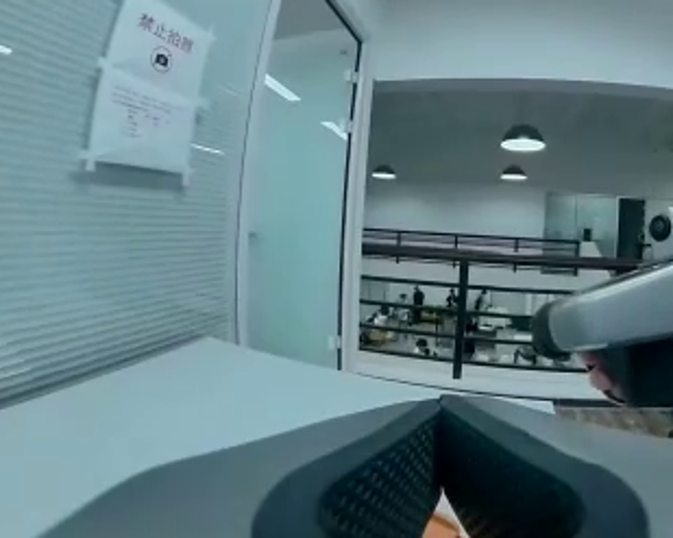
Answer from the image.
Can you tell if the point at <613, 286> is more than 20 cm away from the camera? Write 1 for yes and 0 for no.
0

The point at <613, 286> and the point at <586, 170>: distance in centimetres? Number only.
459

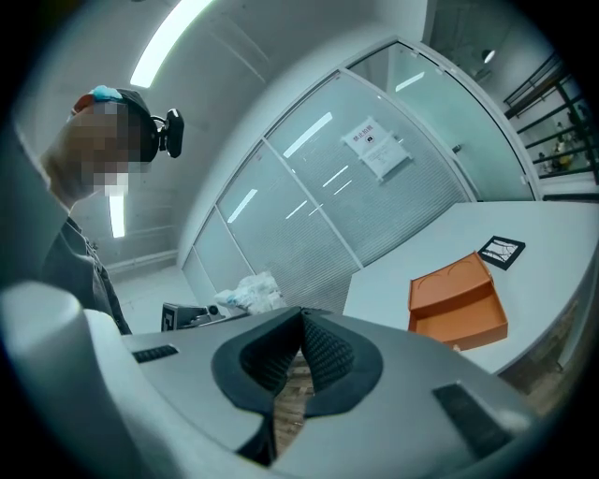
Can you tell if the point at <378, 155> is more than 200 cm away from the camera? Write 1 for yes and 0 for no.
0

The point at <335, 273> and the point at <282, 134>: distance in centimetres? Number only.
146

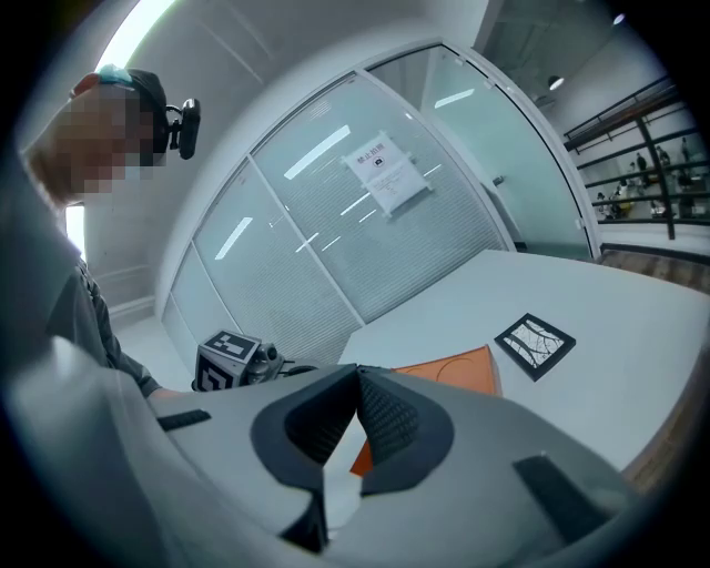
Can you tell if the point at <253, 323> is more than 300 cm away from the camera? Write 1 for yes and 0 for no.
0

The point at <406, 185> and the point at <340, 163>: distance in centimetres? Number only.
45

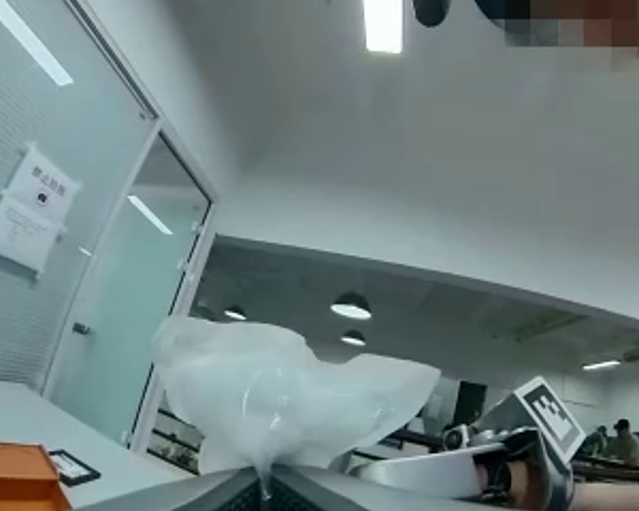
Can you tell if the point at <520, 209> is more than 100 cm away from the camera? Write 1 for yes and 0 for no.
1

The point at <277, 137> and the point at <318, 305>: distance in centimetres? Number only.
337

